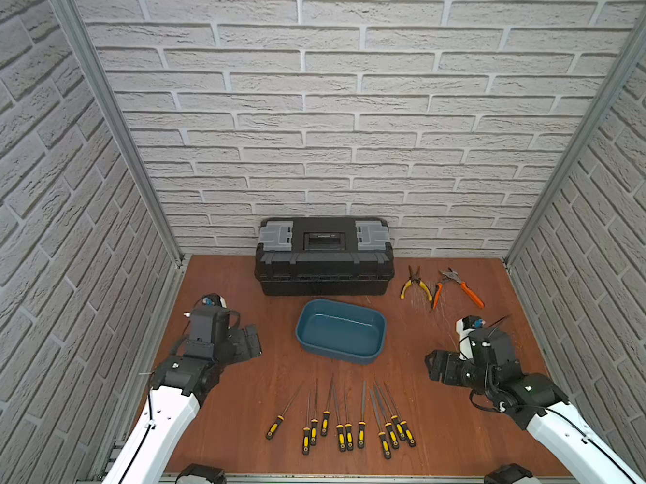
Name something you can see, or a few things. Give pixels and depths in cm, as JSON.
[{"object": "file tool two", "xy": [307, 431], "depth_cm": 85.0}, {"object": "file tool three", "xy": [314, 422], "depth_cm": 86.9}, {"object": "file tool six", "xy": [348, 445], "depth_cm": 82.3}, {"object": "file tool four", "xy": [327, 412], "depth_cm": 88.1}, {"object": "black plastic toolbox", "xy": [295, 256], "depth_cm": 99.5}, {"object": "orange handled pliers", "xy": [449, 274], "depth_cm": 118.0}]
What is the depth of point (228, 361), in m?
0.65
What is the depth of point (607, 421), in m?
0.84
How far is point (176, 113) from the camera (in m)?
0.89
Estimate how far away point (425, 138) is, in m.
0.94
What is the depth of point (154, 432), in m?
0.46
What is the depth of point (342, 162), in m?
0.99
